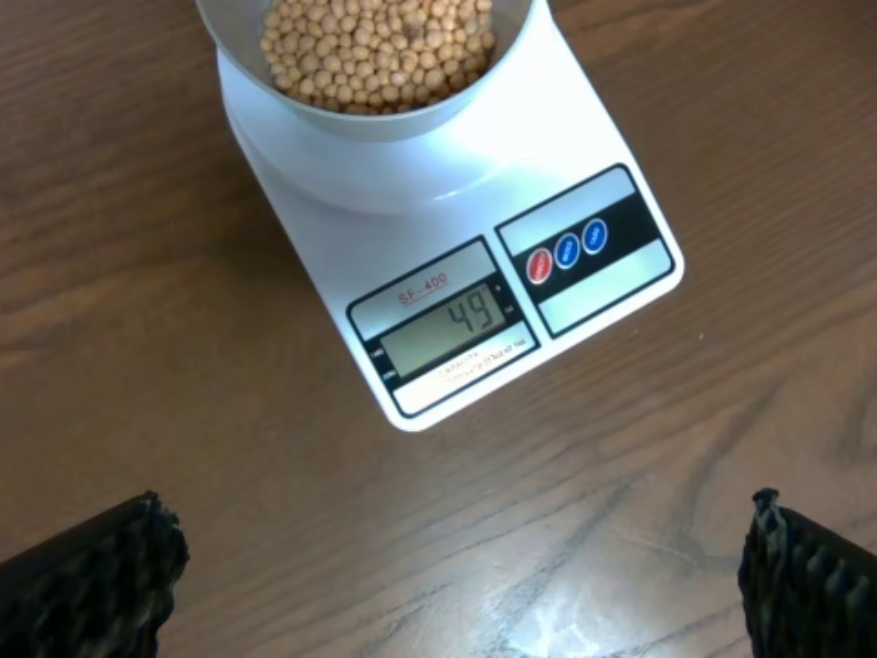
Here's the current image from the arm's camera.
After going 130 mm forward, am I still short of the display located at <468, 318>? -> yes
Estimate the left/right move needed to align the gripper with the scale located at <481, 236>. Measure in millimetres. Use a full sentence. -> The side-to-side move that centers the gripper on the scale located at <481, 236> is 6 mm to the right.
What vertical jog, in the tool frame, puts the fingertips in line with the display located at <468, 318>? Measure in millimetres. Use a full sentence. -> In the gripper's frame, the vertical correction needed to align with the display located at <468, 318> is 37 mm down.
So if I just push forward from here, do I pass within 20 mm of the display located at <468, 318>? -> no
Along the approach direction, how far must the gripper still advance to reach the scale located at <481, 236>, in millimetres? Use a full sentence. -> Along the gripper's pointing direction, the scale located at <481, 236> lies ahead of the fingertips by 179 mm.
